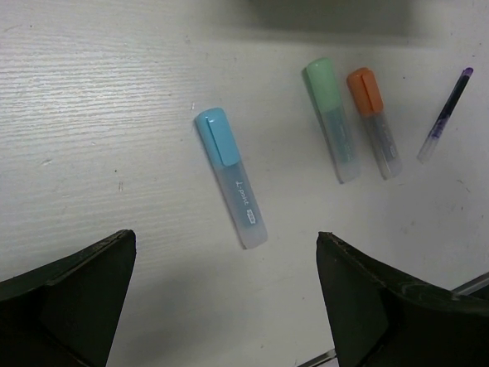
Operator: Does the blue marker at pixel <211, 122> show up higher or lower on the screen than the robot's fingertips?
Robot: The blue marker at pixel <211, 122> is higher in the photo.
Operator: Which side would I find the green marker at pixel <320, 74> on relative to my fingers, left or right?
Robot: From what I can see, right.
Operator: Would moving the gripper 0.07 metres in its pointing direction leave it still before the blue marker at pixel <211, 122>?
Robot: Yes
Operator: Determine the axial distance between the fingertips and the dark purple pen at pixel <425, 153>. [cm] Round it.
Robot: Around 21 centimetres to go.
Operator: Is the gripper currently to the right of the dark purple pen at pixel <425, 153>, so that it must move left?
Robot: No
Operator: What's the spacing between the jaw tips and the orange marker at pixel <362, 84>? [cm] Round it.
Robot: About 24 centimetres straight-line.
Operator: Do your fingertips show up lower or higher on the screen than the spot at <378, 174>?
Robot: The fingertips are lower in the shot.
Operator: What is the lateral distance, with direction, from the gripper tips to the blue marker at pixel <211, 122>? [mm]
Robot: Best guess: 14 millimetres left.
